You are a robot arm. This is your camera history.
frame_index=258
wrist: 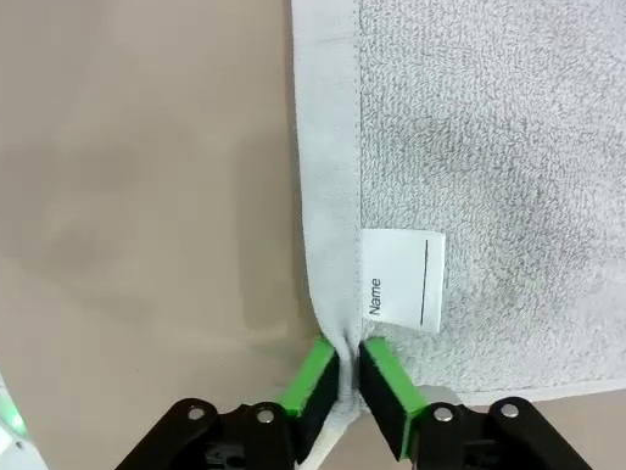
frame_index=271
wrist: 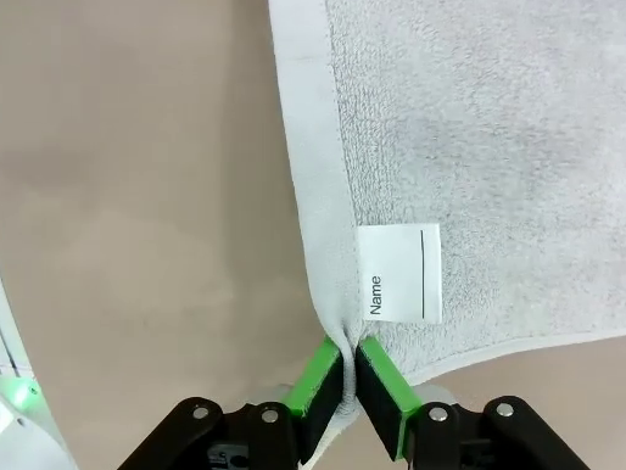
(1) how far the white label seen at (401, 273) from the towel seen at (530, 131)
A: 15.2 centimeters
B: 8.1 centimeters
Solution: B
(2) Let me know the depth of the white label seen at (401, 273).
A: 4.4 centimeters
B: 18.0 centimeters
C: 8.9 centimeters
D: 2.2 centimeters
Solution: B
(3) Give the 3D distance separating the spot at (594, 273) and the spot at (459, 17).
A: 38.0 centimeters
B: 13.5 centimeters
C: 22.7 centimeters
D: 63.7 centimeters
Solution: B
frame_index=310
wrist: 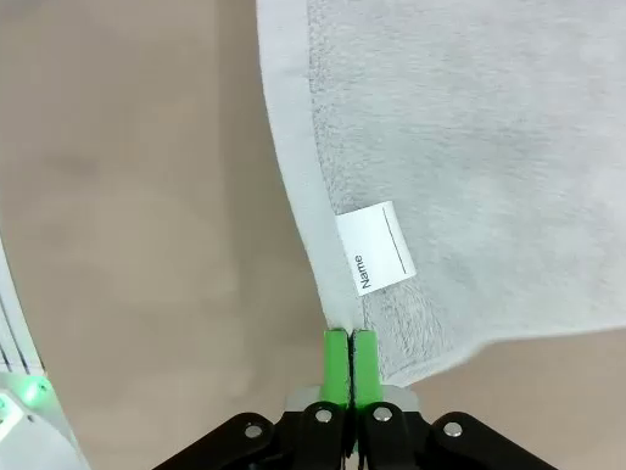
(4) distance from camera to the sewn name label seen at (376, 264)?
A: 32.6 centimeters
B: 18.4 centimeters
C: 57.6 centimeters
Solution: B
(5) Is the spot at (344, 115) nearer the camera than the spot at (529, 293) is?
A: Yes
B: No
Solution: A
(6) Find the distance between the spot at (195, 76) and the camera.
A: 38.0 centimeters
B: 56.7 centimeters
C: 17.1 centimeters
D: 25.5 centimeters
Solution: C
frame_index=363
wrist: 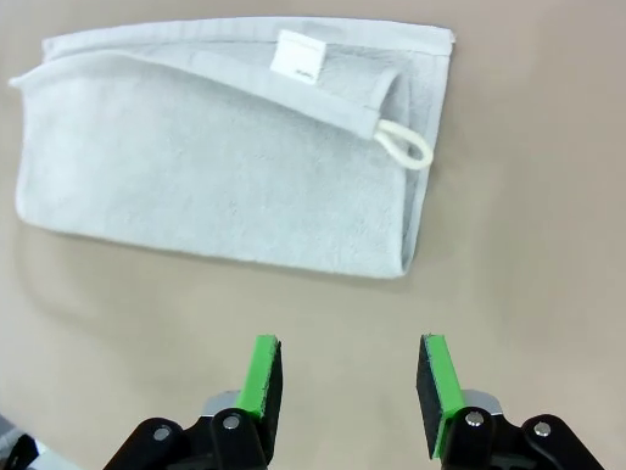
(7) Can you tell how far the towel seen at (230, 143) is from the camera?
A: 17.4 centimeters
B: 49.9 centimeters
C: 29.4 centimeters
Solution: C
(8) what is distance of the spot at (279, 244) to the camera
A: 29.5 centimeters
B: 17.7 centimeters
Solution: A
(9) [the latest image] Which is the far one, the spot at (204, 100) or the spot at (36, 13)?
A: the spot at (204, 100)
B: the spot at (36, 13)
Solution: B
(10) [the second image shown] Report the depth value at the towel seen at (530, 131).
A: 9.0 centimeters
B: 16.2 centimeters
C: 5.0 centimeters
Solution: B
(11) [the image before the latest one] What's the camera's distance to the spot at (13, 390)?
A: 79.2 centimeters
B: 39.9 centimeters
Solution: B
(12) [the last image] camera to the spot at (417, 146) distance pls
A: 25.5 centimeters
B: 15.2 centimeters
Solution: A
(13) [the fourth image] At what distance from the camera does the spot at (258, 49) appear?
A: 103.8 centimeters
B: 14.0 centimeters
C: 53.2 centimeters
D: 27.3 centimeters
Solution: D
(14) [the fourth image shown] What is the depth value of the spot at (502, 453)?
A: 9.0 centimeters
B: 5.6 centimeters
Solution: A
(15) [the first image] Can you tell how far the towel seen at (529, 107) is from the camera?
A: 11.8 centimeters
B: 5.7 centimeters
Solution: A
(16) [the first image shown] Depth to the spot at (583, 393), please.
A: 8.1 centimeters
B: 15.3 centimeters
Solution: B
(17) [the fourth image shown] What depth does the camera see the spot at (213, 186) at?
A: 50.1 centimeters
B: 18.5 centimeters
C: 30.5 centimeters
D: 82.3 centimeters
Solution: C
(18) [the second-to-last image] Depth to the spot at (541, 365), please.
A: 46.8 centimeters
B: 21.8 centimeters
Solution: B
